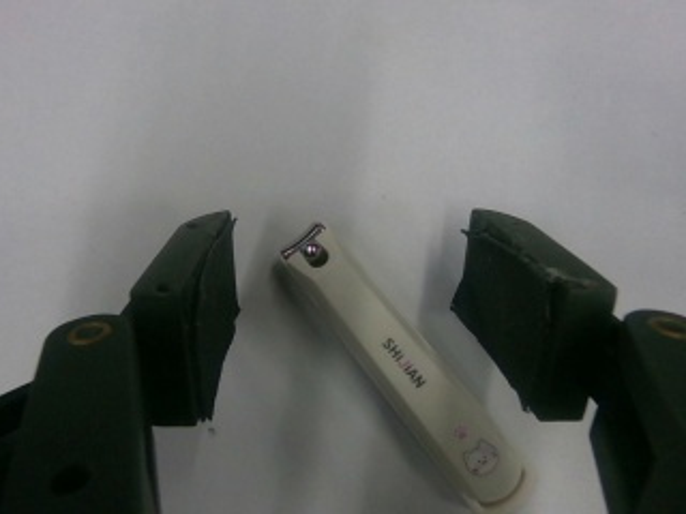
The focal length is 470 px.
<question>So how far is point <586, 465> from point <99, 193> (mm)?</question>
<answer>~126 millimeters.</answer>
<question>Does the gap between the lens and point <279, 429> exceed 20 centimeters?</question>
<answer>No.</answer>
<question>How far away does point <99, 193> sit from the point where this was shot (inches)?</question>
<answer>~4.3 inches.</answer>
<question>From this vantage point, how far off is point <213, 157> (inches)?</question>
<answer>~4.4 inches.</answer>
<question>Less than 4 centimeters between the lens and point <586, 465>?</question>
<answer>No.</answer>
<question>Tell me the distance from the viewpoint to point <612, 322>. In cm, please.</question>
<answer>~7.3 centimeters.</answer>
